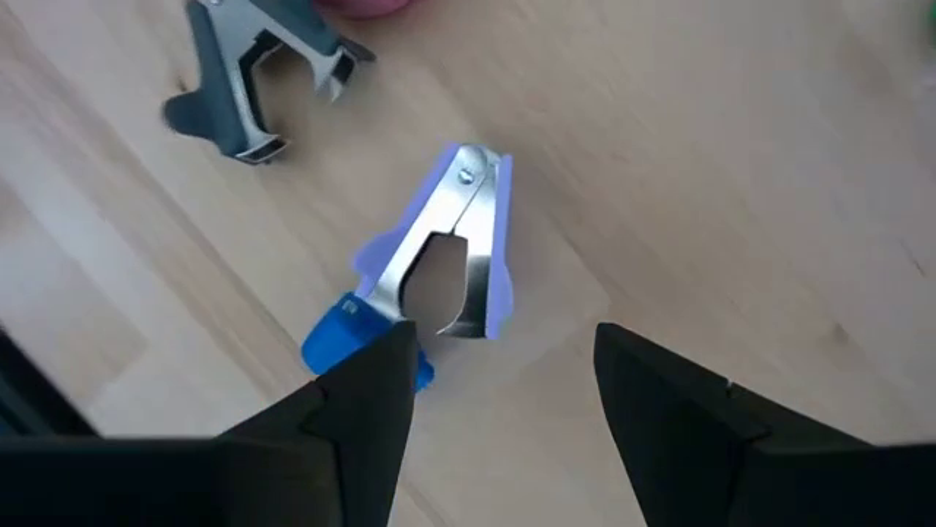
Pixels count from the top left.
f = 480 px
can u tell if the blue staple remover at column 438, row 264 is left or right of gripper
Left.
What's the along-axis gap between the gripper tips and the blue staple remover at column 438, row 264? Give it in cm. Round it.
About 5 cm.
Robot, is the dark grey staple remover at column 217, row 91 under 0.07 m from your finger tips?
No.
